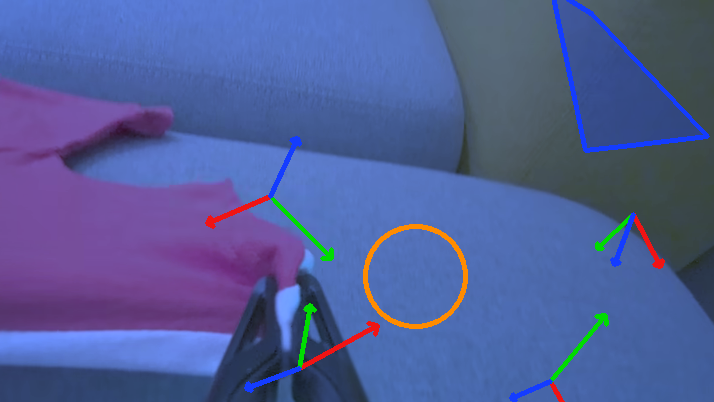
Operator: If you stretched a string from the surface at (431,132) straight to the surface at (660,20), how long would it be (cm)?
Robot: 19.5cm
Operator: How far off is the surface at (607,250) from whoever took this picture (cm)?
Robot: 33.1cm
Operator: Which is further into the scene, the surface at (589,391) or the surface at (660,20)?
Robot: the surface at (660,20)
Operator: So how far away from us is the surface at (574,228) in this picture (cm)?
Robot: 33.9cm
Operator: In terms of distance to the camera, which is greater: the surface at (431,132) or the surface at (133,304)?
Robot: the surface at (431,132)
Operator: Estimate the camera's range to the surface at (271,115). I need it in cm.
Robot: 42.6cm
